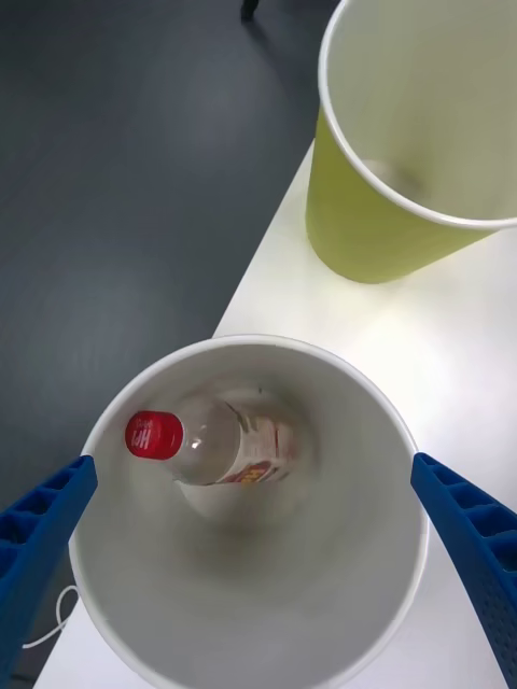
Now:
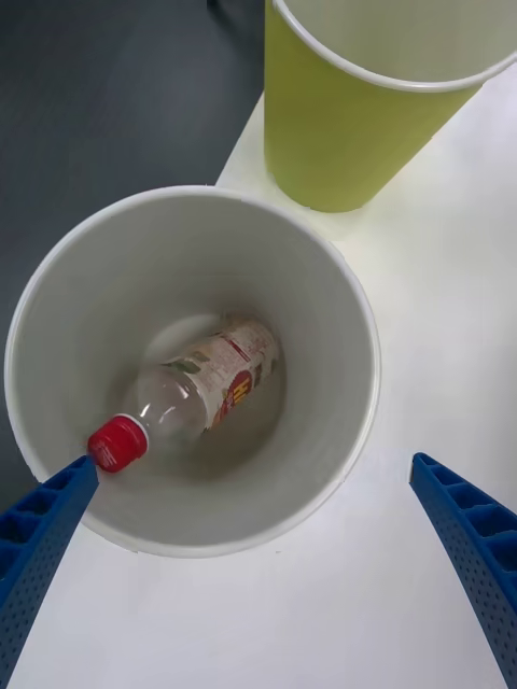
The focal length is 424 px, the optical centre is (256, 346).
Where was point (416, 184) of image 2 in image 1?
[456, 252]
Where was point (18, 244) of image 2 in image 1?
[49, 258]
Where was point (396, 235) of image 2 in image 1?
[434, 306]
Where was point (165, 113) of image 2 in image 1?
[196, 128]
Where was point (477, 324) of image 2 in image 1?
[513, 400]
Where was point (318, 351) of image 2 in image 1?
[357, 461]
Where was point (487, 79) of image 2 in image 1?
out of view
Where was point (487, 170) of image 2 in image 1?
out of view
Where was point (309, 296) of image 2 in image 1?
[352, 417]
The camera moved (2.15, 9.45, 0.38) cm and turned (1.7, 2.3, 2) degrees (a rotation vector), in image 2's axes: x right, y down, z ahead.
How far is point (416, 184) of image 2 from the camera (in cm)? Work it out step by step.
In image 1: (456, 252)
Lens distortion: small
Without the rotation = (456, 252) rotated by (-1.7, -2.3, -2) degrees = (431, 260)
Parallax in y = 260 - 184 = 76 px
Pixels from centre = 260 - 346 = -86 px
Depth = (focal length * move down - pixels from centre * move ahead) / parallax = (424 * 9.45 - (-86) * 0.38) / 76 = (4006.8 - (-32.68)) / 76 = 4039.48 / 76 = 53.2 cm
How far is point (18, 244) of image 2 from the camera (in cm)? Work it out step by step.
In image 1: (49, 258)
Lens distortion: small
Without the rotation = (49, 258) rotated by (-1.7, -2.3, -2) degrees = (26, 277)
Parallax in y = 277 - 244 = 33 px
Pixels from centre = 277 - 346 = -69 px
Depth = (focal length * move down - pixels from centre * move ahead) / parallax = (424 * 9.45 - (-69) * 0.38) / 33 = (4006.8 - (-26.22)) / 33 = 4033.02 / 33 = 122.2 cm
